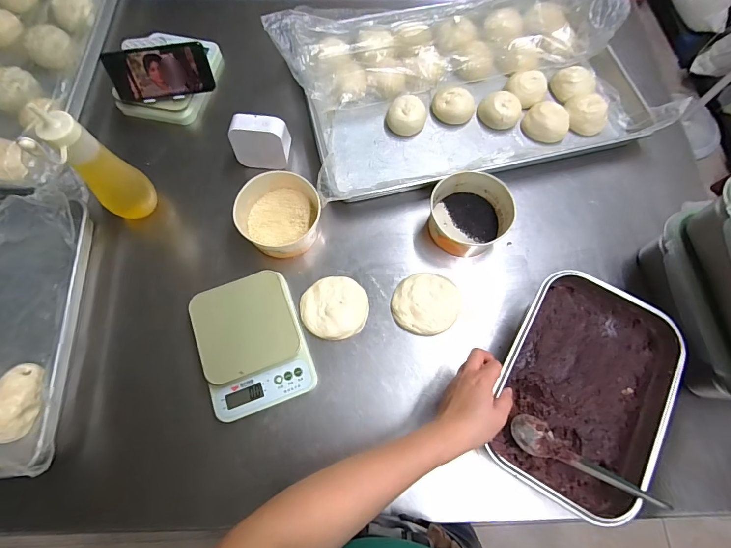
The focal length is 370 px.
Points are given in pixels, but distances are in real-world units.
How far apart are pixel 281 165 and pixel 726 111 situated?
8.204 ft

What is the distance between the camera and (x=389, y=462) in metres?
0.372

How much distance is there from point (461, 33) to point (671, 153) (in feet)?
1.553

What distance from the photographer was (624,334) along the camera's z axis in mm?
534

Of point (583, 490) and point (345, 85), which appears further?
point (345, 85)

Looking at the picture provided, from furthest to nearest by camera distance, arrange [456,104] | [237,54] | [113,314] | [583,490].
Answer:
[237,54]
[456,104]
[113,314]
[583,490]

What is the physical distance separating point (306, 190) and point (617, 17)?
0.699 metres

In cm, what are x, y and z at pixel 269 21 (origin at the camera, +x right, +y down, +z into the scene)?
(-17.4, -45.7, 66.7)

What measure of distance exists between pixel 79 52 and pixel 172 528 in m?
0.880

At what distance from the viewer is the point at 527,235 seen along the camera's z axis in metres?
0.659

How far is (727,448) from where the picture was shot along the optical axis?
53.0 centimetres

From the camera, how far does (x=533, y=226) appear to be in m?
0.664

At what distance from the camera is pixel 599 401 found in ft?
1.658

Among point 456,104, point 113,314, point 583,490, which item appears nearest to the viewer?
point 583,490

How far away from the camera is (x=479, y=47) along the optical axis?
741 millimetres

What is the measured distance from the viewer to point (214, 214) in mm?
657

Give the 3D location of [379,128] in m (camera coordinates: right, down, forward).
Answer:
(0.027, -0.285, 0.721)

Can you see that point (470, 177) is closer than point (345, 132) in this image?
Yes

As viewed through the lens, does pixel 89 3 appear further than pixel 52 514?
Yes

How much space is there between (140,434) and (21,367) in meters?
0.188

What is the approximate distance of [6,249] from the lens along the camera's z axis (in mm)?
609

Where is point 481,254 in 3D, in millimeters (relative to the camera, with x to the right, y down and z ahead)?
(195, -33, 618)

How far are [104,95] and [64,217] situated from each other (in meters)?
0.326
